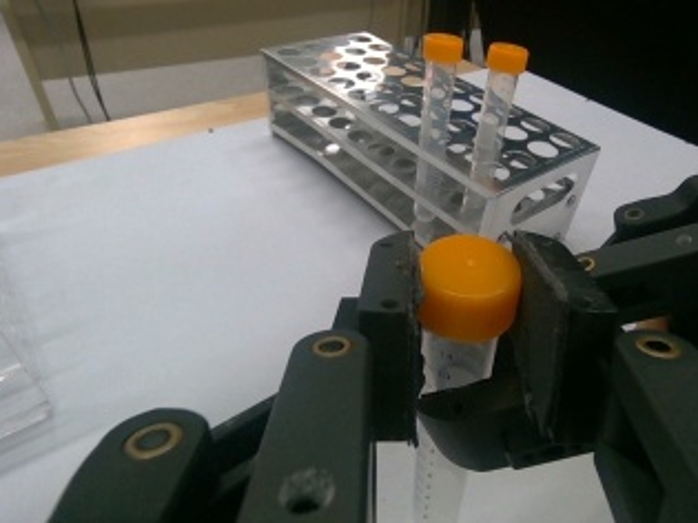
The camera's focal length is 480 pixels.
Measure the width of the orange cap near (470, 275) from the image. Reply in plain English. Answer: Looks like 1.9 centimetres.
